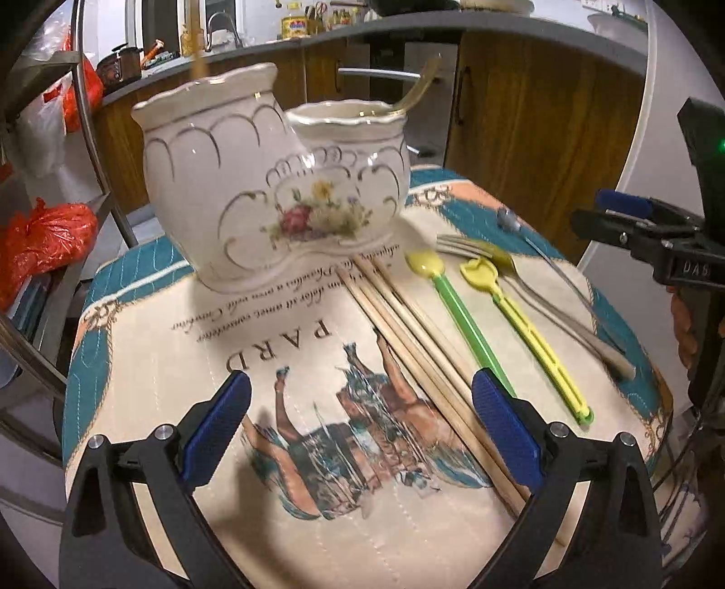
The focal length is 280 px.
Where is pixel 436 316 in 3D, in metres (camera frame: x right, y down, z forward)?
(0.047, 0.011, 0.164)

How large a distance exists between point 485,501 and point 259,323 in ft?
0.508

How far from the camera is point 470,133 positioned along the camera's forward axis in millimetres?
514

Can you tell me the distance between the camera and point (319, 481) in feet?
0.331

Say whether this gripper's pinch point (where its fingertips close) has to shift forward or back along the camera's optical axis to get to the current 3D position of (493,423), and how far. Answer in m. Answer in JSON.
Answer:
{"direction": "back", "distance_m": 0.043}

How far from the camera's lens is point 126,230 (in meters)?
0.566

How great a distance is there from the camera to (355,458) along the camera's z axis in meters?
0.108

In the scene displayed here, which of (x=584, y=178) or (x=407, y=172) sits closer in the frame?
(x=407, y=172)

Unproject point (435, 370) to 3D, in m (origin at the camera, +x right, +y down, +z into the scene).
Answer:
(0.040, 0.038, 0.139)

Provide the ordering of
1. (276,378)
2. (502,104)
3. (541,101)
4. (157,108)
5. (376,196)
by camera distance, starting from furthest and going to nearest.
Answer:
(502,104) → (541,101) → (376,196) → (276,378) → (157,108)

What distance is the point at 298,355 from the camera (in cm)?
14.5

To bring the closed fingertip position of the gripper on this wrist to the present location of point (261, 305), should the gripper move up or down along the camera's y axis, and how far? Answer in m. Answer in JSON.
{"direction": "up", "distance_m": 0.030}

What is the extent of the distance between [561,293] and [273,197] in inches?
8.38

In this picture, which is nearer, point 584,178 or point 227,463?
point 227,463

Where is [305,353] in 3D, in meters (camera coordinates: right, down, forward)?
(-0.029, 0.030, 0.146)

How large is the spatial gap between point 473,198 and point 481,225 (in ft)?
0.165

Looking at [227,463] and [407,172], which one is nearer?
[227,463]

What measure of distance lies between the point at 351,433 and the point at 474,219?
0.212 metres

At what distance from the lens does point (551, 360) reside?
13.3 cm

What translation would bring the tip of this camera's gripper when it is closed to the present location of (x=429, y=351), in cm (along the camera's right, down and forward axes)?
(3.9, -0.5, 1.7)

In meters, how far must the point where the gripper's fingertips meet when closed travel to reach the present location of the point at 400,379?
0.023

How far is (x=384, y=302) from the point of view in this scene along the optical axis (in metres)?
0.171

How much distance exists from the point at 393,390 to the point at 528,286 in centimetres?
13.1

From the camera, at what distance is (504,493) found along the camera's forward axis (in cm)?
9.2

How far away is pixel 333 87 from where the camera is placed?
93.9 centimetres

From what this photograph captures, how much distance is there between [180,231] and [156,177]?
0.033 metres

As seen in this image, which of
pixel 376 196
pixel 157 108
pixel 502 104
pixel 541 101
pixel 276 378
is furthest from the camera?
pixel 502 104
